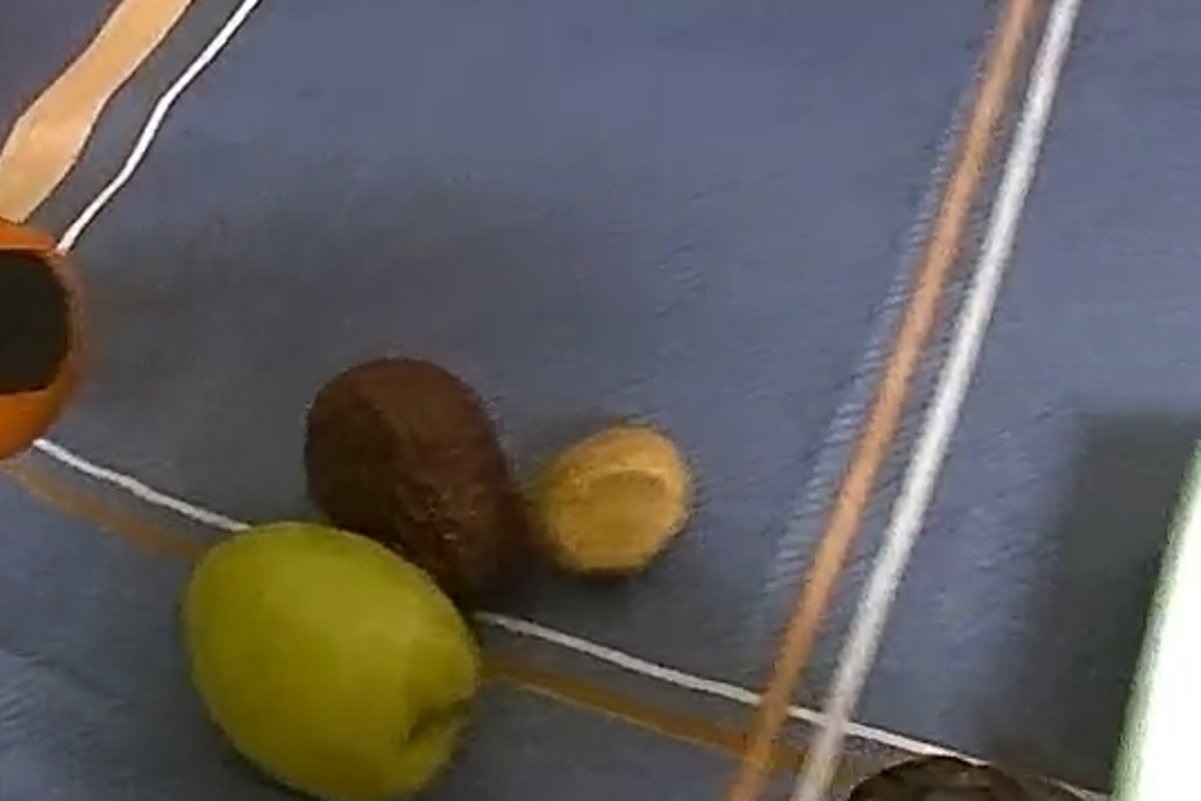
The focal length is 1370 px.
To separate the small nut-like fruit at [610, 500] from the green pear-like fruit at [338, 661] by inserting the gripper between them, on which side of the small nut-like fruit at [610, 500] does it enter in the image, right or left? left
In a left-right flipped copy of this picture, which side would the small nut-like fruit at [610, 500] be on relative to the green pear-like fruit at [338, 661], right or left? left
